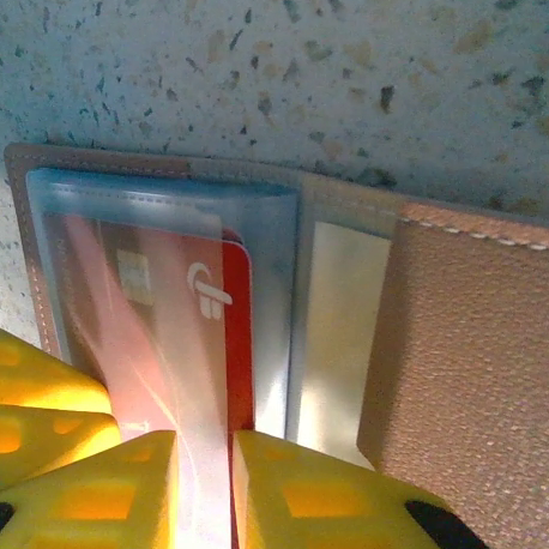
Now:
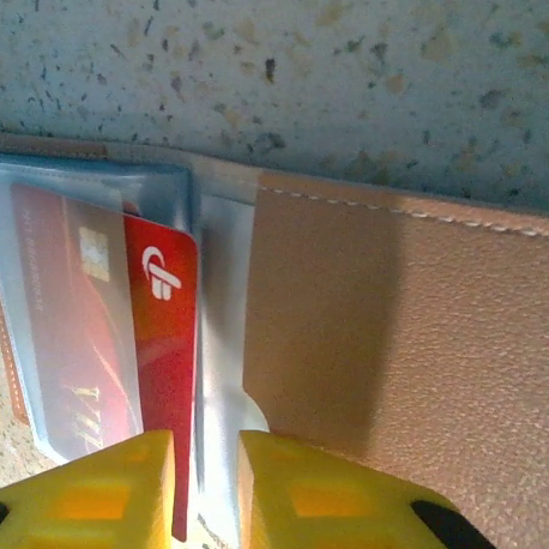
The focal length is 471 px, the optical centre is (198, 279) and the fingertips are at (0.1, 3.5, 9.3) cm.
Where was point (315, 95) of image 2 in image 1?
[442, 130]
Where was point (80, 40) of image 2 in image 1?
[149, 50]
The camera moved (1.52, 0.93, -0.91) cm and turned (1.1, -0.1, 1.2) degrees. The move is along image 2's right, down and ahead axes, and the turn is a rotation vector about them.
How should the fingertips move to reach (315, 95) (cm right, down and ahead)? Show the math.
In image 1: (442, 130)
Lens distortion: small
With the camera's turn undone = (442, 130) rotated by (-1.1, 0.1, -1.2) degrees = (439, 135)
Disparity in x = 439 - 315 = 124 px
Pixels from centre = 439 - 198 = 241 px
Depth = (focal length * move right - pixels from centre * move ahead) / disparity = (471 * 1.52 - 241 * (-0.91)) / 124 = (715.92 - (-219.31)) / 124 = 935.23 / 124 = 7.5 cm
Right of the camera = (x - centre x) * depth / focal length = (315 - 198) * 7.5 / 471 = 1.9 cm
Down from the camera = (y - centre y) * depth / focal length = (95 - 279) * 7.5 / 471 = -2.9 cm
Offset = (right, down, depth) - fingertips = (1.9, -2.9, 7.5) - (0.1, 3.5, 9.3) = (1.8, -6.4, -1.8) cm
Would the fingertips close on that exact spot? no
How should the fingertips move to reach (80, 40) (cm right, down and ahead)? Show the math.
In image 1: (149, 50)
Lens distortion: small
With the camera's turn undone = (149, 50) rotated by (-1.1, 0.1, -1.2) degrees = (146, 62)
Disparity in x = 146 - 80 = 66 px
Pixels from centre = 146 - 198 = -52 px
Depth = (focal length * move right - pixels from centre * move ahead) / disparity = (471 * 1.52 - (-52) * (-0.91)) / 66 = (715.92 - 47.32) / 66 = 668.6 / 66 = 10.1 cm
Right of the camera = (x - centre x) * depth / focal length = (80 - 198) * 10.1 / 471 = -2.5 cm
Down from the camera = (y - centre y) * depth / focal length = (40 - 279) * 10.1 / 471 = -5.1 cm
Offset = (right, down, depth) - fingertips = (-2.5, -5.1, 10.1) - (0.1, 3.5, 9.3) = (-2.6, -8.6, 0.8) cm
Would the fingertips close on that exact spot? no
